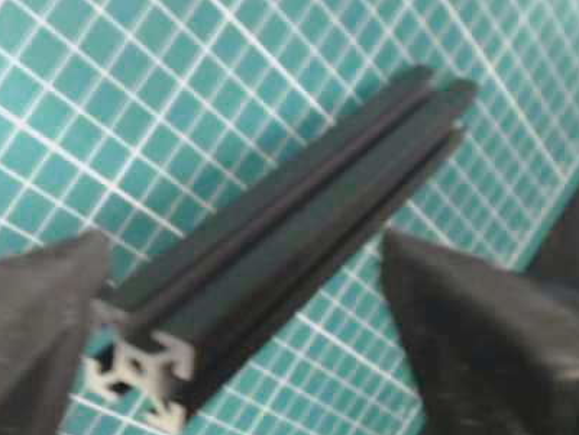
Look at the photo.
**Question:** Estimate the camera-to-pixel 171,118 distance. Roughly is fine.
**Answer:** about 22 cm

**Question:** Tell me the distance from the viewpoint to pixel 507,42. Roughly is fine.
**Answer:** about 29 cm

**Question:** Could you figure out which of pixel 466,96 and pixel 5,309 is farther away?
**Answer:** pixel 466,96

